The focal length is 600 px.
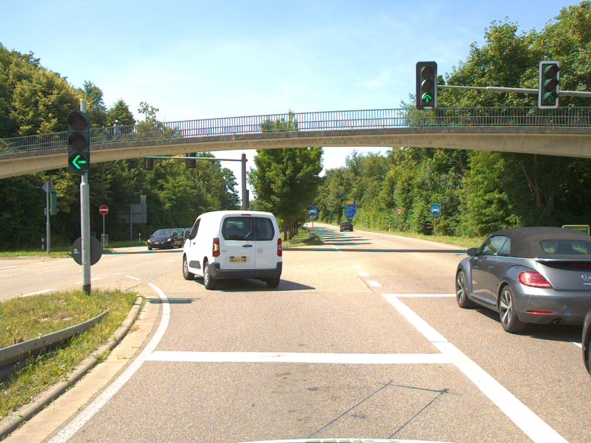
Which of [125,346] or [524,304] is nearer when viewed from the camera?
[125,346]

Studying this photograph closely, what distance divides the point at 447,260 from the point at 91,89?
5936 cm

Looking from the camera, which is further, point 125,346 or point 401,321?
point 401,321

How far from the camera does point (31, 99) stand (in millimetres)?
55134

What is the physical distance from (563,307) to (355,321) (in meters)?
3.15

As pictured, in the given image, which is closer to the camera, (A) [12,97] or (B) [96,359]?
(B) [96,359]

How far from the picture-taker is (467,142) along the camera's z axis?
31.0 metres

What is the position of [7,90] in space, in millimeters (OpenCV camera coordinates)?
(-25836, -11235, 54732)

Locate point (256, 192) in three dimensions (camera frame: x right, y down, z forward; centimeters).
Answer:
(-297, -213, 4560)

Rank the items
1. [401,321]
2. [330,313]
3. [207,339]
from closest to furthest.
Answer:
[207,339] < [401,321] < [330,313]

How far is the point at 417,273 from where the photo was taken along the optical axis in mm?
18771

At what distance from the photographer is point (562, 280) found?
784cm

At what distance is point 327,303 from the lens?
11.6 meters

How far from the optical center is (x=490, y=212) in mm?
40576

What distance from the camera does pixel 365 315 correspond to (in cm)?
1012

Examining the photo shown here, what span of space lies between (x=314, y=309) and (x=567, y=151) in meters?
23.4

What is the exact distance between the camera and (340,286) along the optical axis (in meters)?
15.0

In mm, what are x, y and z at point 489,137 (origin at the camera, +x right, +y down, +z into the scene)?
(10059, -4171, 30581)

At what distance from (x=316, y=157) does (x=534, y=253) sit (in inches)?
1450

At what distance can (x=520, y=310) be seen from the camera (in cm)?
816

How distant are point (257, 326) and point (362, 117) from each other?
2433cm

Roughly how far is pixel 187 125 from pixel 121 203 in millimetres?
33452

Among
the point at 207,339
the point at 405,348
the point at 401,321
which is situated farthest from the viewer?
the point at 401,321
